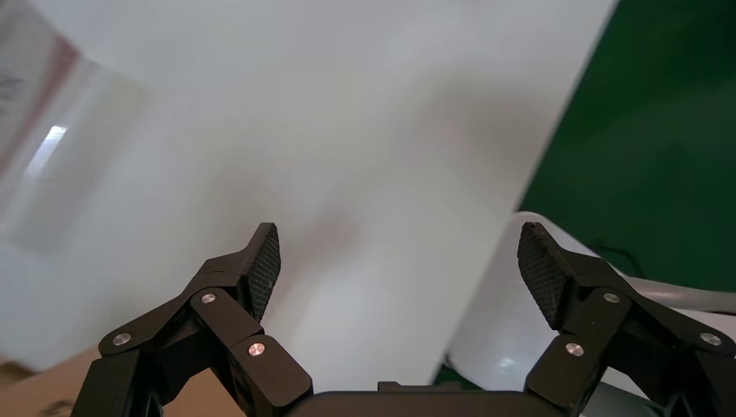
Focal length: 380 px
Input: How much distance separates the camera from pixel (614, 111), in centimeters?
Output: 146
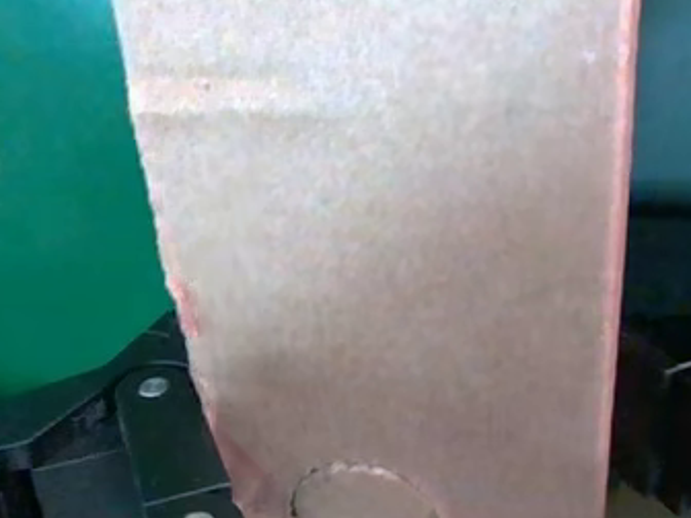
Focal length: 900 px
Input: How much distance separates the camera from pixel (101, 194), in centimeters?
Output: 94
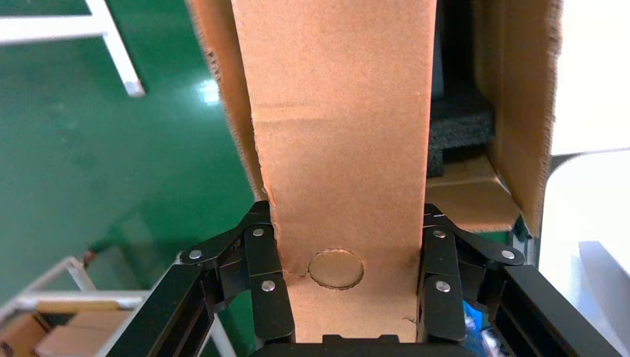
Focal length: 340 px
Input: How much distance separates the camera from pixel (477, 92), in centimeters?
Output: 49
